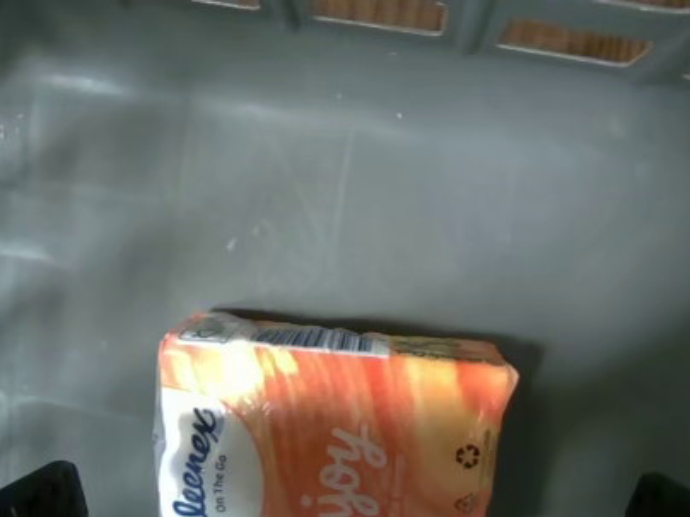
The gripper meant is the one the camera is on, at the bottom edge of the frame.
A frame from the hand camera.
**Question:** What two moves in the plane perpendicular to the gripper's axis would put the TCP in line with the barcode seen at [311, 338] in centimetres?
**Answer:** 0.9 cm to the left, 1.6 cm up

**Question:** How big a vertical shift, in the tool frame, aims the gripper at the orange pack seen at [327, 427] in centimetres?
**Answer:** 0.3 cm up

**Question:** Sideways distance, fingertips to the orange pack seen at [327, 427] in centimetres?
**Answer:** 0.6 cm to the left

**Question:** If we only count the gripper's forward direction, how far is the orange pack seen at [327, 427] from the fingertips in centimetres?
**Answer:** 1.7 cm

**Question:** Along the approach axis only, how far from the fingertips to the barcode seen at [311, 338]?
[a] 13.1 cm
[b] 3.0 cm
[c] 1.4 cm
[d] 6.3 cm
**Answer:** [b]

